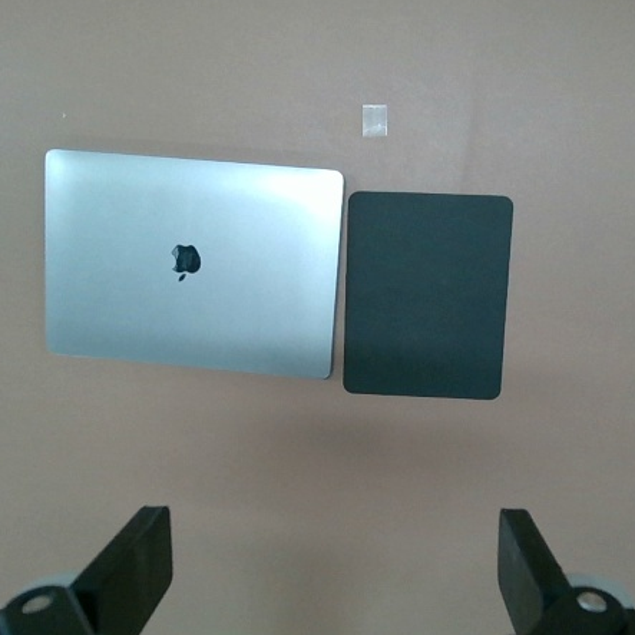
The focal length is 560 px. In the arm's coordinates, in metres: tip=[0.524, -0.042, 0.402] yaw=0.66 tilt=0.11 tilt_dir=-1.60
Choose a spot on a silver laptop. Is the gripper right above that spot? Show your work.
Silver laptop: at (199, 263)
Where the gripper would land: (388, 304)
Gap right in the image ~ -0.190 m
Gap up in the image ~ 0.046 m
Image right, in the arm's axes = (cos(yaw), sin(yaw)) = (cos(0.66), sin(0.66)) = (0.790, 0.613)
Image up, in the arm's axes = (-sin(yaw), cos(yaw)) = (-0.613, 0.790)
Move = gap right * image right + gap up * image up = -0.190 * (0.790, 0.613) + 0.046 * (-0.613, 0.790) = (-0.178, -0.080) m
New position = tip + move = (0.524, -0.042) + (-0.178, -0.080) = (0.346, -0.122) m
Length of the move = sqrt((-0.178)**2 + (-0.080)**2) = 0.195 m
Lined up (within 0.02 m)? 0.195 >= 0.02, so no
